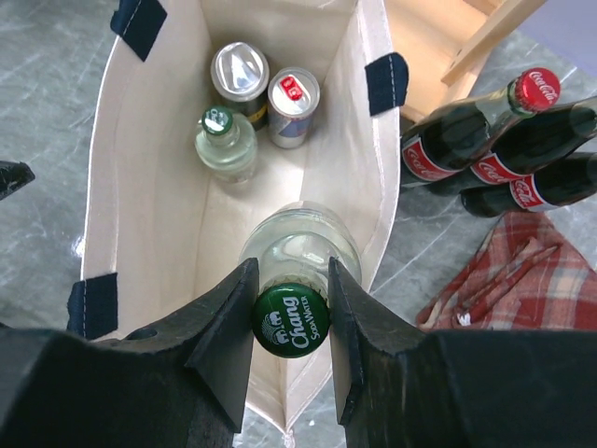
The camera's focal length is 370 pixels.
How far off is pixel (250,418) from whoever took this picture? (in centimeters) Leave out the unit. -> 47.1
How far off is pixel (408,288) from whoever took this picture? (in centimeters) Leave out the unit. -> 50.1
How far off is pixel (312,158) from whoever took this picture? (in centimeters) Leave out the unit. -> 47.5
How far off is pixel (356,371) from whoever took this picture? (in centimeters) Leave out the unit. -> 7.5
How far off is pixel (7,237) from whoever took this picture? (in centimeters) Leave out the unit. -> 45.5
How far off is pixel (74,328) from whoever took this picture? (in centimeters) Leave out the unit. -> 21.6
